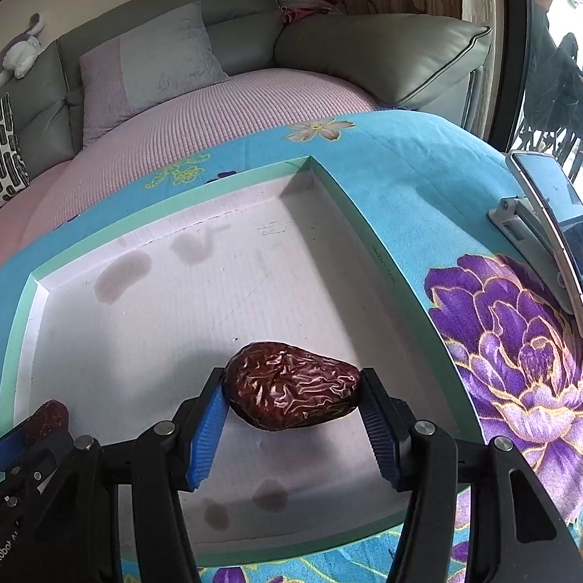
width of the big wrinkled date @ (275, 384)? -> 32 mm
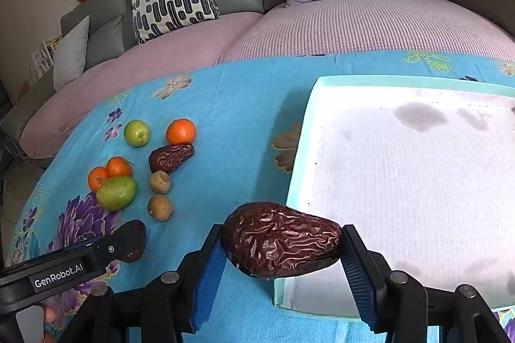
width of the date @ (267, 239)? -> 32 mm
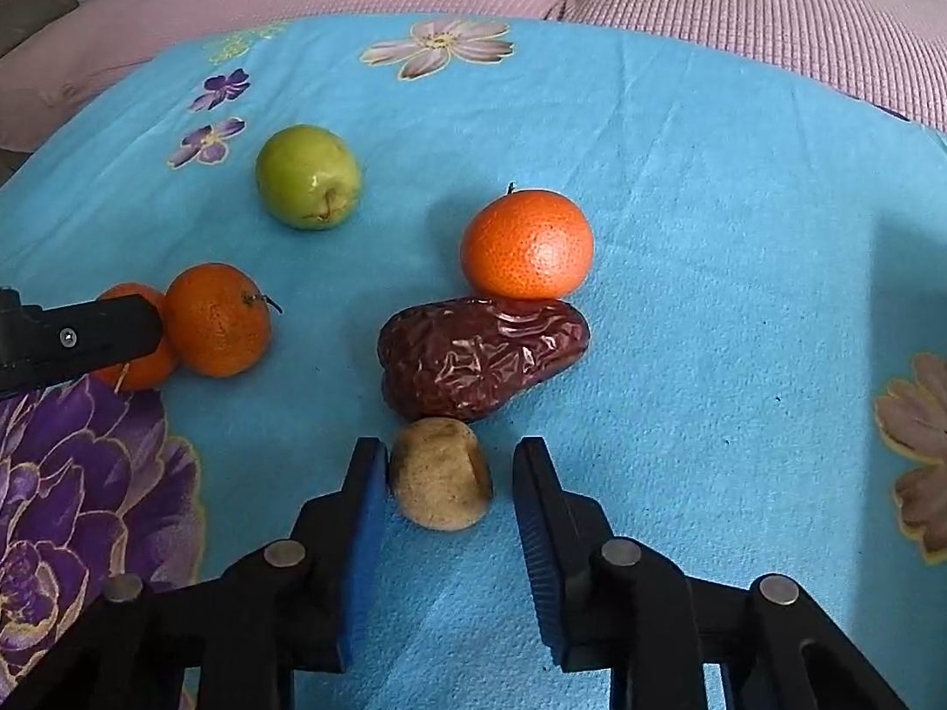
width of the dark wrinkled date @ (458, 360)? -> 29 mm
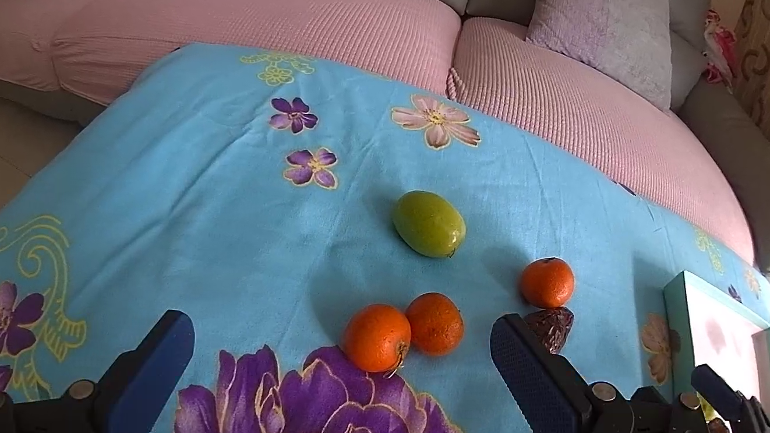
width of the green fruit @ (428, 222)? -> 49 mm
